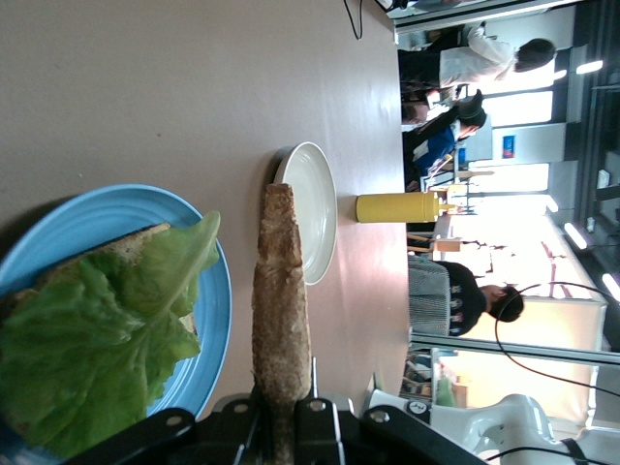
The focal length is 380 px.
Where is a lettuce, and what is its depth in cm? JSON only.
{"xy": [107, 358], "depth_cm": 22.5}
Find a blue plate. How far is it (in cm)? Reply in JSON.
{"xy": [107, 213], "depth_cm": 25.7}
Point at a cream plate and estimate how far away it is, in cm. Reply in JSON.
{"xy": [314, 208], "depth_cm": 60.7}
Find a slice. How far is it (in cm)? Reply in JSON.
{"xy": [281, 309], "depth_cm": 12.2}
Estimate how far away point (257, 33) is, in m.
0.461
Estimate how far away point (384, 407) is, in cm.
11.2
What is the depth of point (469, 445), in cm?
83.3
